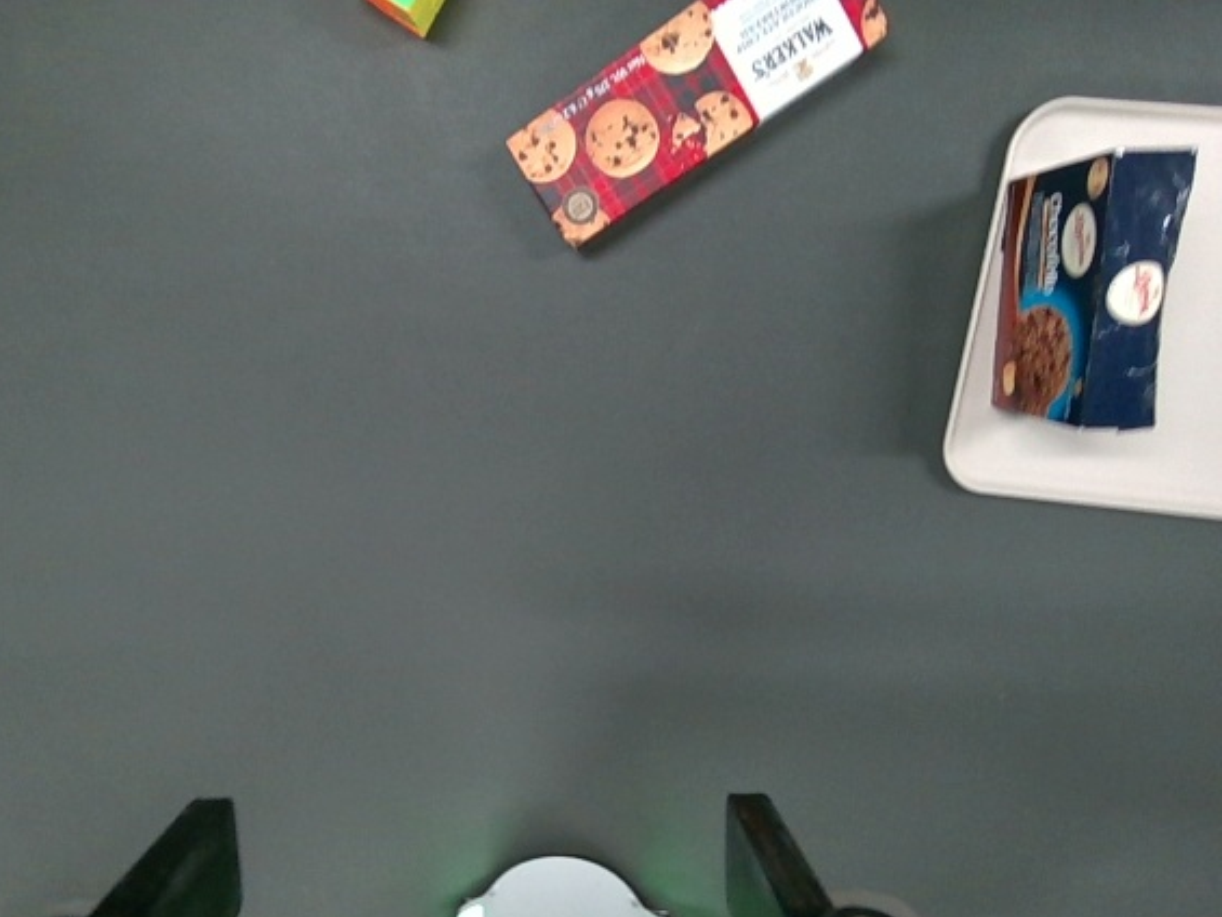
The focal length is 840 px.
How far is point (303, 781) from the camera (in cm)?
69.8
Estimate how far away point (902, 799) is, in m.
0.665
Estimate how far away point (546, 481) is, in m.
0.624
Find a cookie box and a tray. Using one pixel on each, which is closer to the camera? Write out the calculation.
Cookie box: pixel (1076, 288), depth ~ 47.5 cm
Tray: pixel (1136, 463), depth ~ 58.7 cm
Depths: 47.5 < 58.7
Closer to the camera: cookie box
